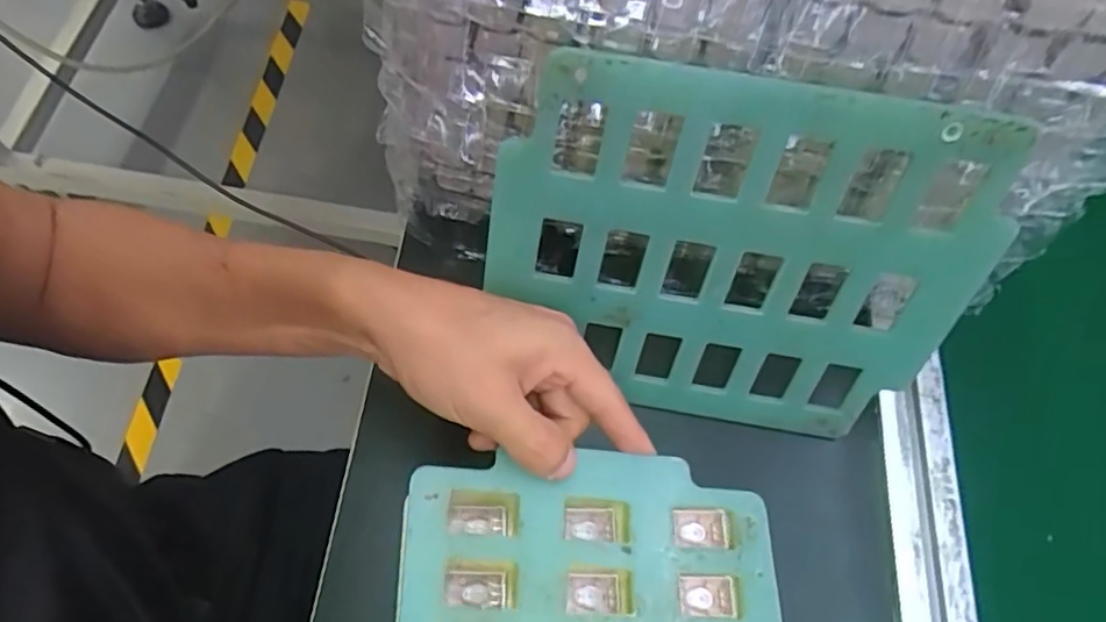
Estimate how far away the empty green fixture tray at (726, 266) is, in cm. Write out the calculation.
Edges: (495, 169), (1005, 253)
Real size ≈ 25.2 cm
Apparent size = √((1005 − 495)² + (253 − 169)²) = 517 px
Focal length ≈ 650 px
Depth = focal length × real size ÷ apparent size = 650 × 25.2 ÷ 517 = 31.7 cm
